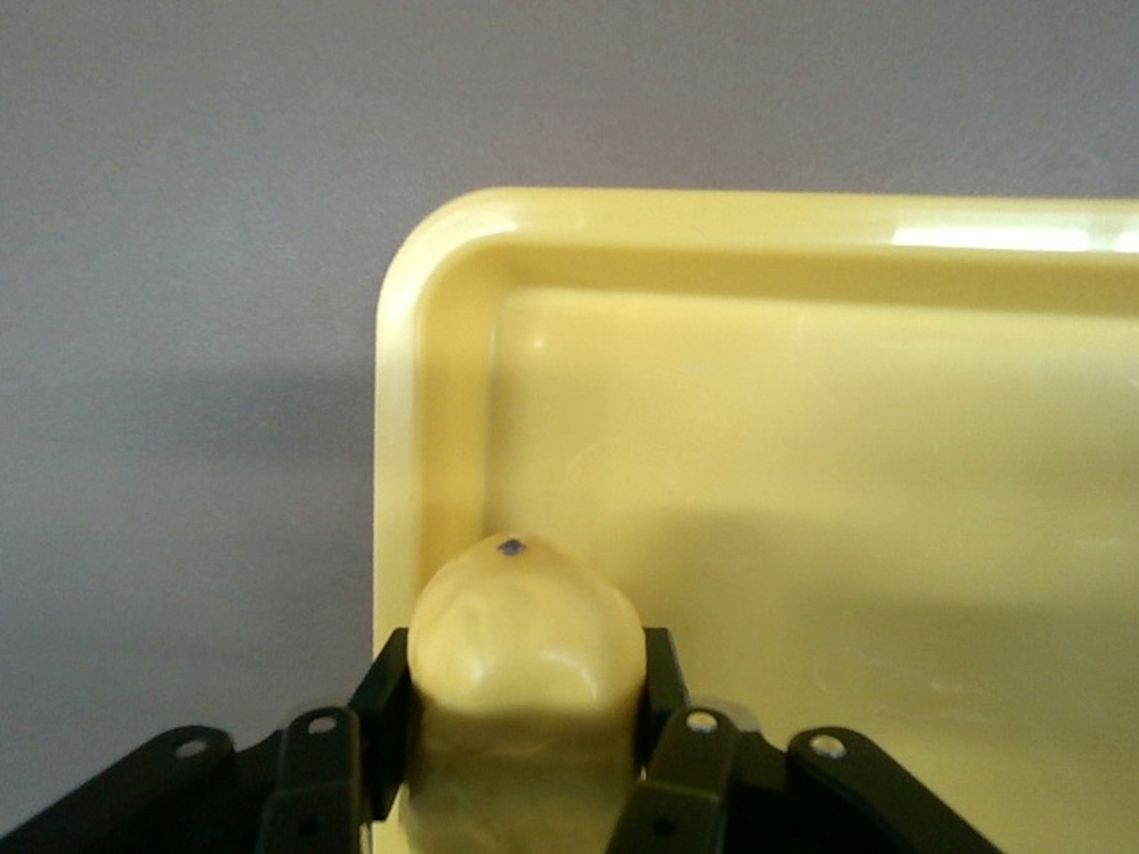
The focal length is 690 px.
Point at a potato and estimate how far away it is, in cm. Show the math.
Pixel: (522, 668)
Opposite edges: (413, 692), (639, 700)
Span in pixels = √((639 - 413)² + (700 - 692)²) = 226 px
Physical span ≈ 4.4 cm
Depth = focal length · physical span / span in pixels = 690 · 4.4 / 226 = 13.4 cm
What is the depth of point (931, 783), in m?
0.207
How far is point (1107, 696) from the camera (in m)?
0.195
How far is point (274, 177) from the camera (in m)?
0.230
